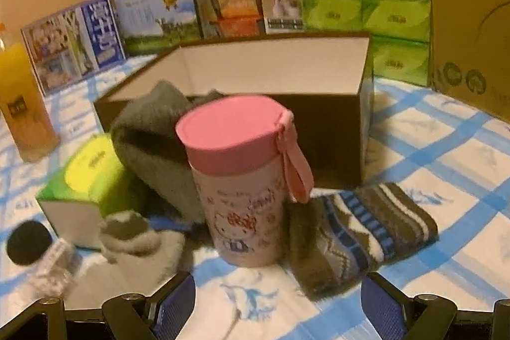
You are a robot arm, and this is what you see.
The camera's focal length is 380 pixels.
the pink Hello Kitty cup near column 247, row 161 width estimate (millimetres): 95
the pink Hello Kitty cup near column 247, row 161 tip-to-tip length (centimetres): 15.7
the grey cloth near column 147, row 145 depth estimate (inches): 14.6
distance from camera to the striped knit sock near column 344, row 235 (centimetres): 33.7
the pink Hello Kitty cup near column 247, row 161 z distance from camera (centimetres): 28.4
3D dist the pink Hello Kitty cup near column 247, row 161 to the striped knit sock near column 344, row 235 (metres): 0.118
